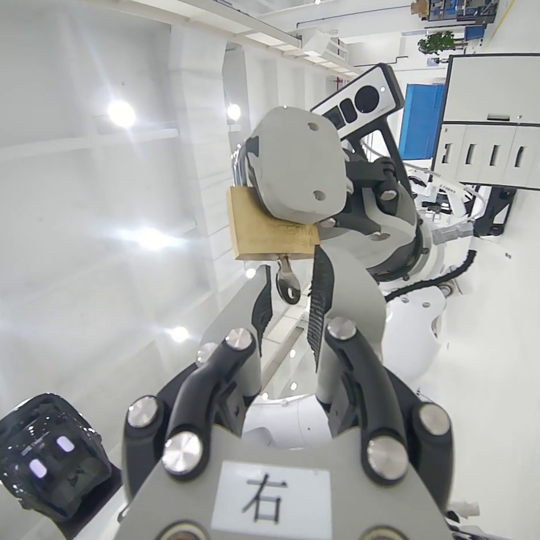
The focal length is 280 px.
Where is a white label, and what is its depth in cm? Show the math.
Pixel: (257, 499)
Edges: (216, 495), (331, 506)
Size in pixels = √((331 - 216)² + (506 - 495)²) = 116 px
Real size ≈ 2.3 cm
Depth = focal length · real size / size in pixels = 280 · 2.3 / 116 = 5.6 cm
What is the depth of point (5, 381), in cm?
233.7
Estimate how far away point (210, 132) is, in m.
3.713
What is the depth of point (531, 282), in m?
1.978
